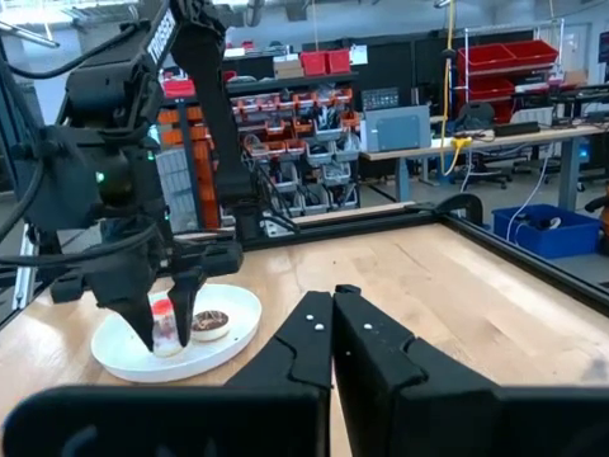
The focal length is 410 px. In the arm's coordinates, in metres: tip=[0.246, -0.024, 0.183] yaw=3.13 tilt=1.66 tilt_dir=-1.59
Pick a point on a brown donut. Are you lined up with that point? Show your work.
Brown donut: pixel (209, 323)
Where the gripper would land, going straight down: below the picture
Gap right in the picture ≈ -0.124 m
Gap up in the picture ≈ 0.325 m
Picture right, in the arm's axes = (cos(yaw), sin(yaw)) = (cos(3.13), sin(3.13)) = (-1.000, 0.012)
Picture up, in the arm's axes = (-sin(yaw), cos(yaw)) = (-0.012, -1.000)
Move = gap right × picture right + gap up × picture up = -0.124 × (-1.000, 0.012) + 0.325 × (-0.012, -1.000) = (0.120, -0.326) m
Goal = tip + move = (0.246, -0.024) + (0.120, -0.326) = (0.366, -0.350) m
Distance to move = √(0.120² + (-0.326)²) = 0.347 m
Lined up (within 0.02 m)? 0.347 ≥ 0.02, so no
